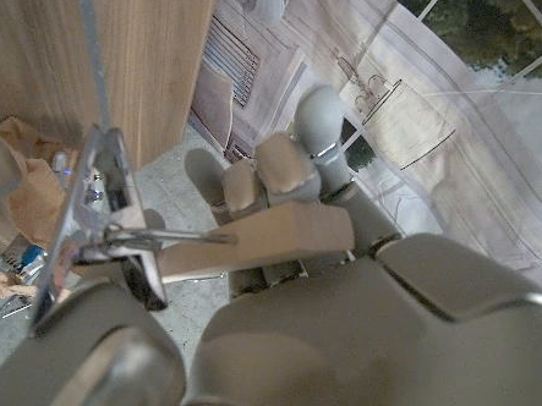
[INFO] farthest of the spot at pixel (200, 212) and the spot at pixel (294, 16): The spot at pixel (200, 212).
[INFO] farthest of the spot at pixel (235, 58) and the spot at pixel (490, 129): The spot at pixel (235, 58).
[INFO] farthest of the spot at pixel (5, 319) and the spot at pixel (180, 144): The spot at pixel (180, 144).
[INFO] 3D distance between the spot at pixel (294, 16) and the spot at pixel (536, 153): 0.40 meters.
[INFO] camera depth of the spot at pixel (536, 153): 0.35 meters.
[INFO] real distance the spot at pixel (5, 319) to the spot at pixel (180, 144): 0.60 meters.
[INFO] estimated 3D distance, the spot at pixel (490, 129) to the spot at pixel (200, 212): 0.69 meters.
